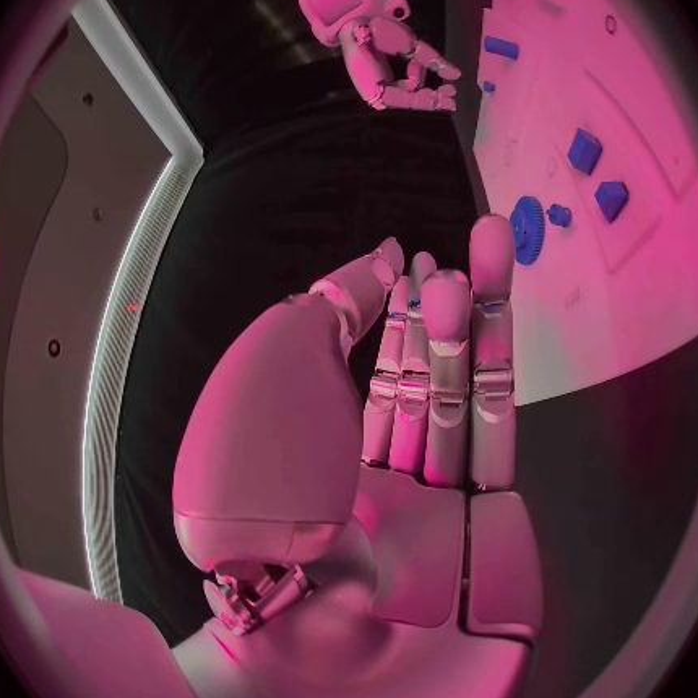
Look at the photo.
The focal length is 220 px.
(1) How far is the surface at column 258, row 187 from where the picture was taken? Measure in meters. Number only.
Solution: 0.885
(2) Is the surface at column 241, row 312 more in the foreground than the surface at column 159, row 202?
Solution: yes
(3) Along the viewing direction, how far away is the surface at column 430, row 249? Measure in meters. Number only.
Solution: 0.590
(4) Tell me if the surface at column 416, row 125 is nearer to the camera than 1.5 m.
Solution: yes
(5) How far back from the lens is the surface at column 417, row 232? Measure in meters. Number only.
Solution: 0.607
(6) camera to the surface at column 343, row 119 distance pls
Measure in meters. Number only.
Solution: 0.832
